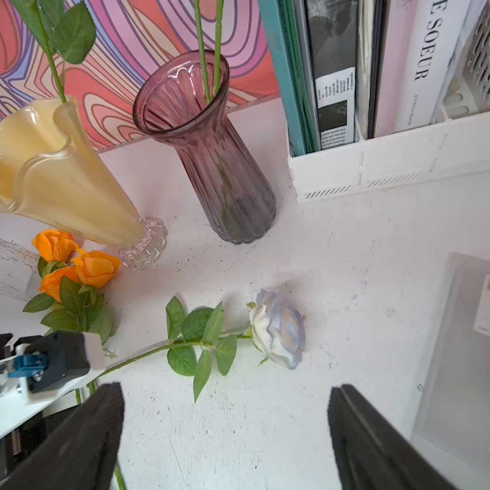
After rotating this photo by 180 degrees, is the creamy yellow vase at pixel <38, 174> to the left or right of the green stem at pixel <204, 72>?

Right.

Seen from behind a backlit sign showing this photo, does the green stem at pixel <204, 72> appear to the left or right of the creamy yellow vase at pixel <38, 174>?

Left.

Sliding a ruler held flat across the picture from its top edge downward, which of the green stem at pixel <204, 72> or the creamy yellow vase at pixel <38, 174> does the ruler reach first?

The green stem.

